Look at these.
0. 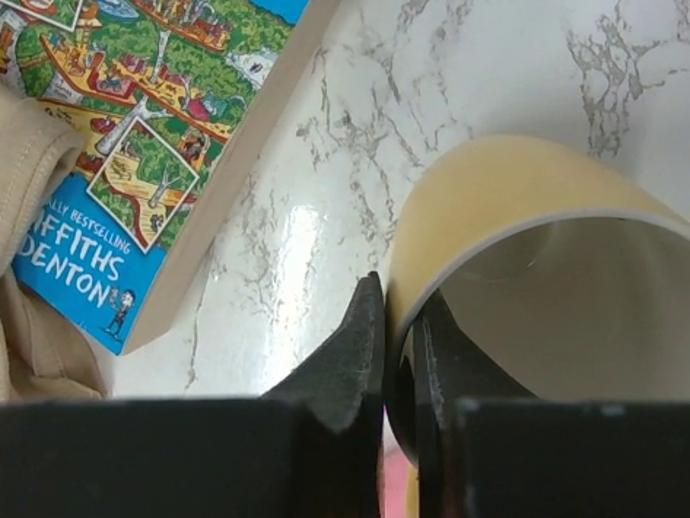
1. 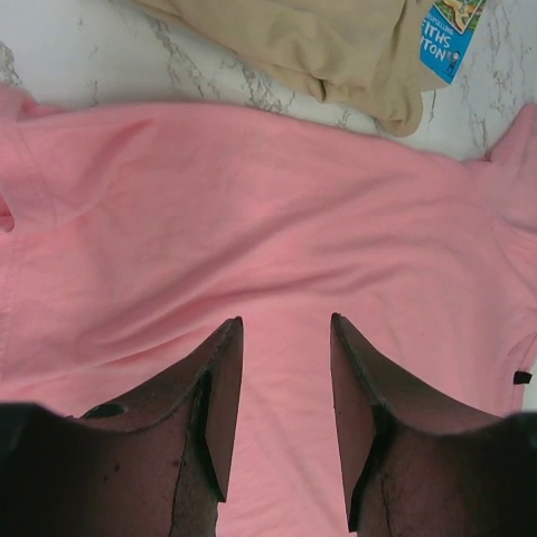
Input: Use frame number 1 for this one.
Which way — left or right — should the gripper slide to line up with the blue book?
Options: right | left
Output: right
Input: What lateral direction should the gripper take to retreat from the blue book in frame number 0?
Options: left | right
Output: right
